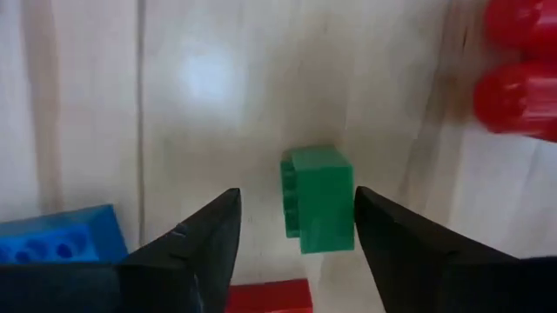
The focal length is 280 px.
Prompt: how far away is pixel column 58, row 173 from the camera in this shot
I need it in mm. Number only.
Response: 124

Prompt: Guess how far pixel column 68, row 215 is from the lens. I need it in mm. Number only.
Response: 124

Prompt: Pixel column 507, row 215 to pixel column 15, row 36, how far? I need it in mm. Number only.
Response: 232

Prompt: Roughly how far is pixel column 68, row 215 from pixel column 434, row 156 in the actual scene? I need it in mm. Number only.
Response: 167

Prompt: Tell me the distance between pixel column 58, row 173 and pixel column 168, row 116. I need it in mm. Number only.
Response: 56

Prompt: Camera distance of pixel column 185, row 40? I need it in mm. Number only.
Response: 114

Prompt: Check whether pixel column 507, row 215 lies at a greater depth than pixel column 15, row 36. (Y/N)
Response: Y

